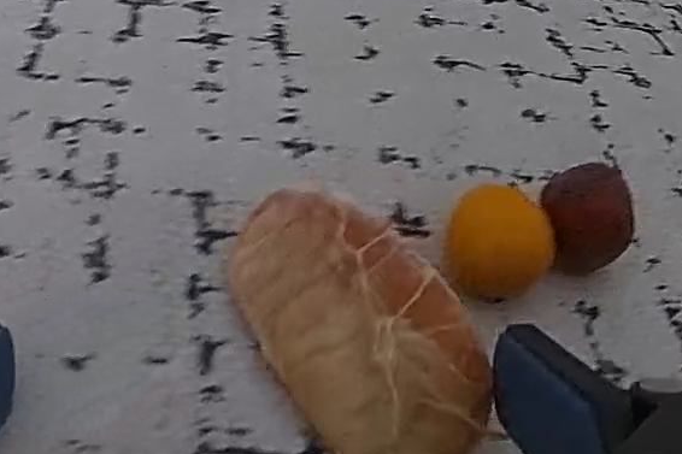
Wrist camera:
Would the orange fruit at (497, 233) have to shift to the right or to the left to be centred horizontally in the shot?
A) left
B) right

A)

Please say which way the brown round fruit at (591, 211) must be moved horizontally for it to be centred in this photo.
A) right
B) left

B)

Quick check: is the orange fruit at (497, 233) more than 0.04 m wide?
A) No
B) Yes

A)

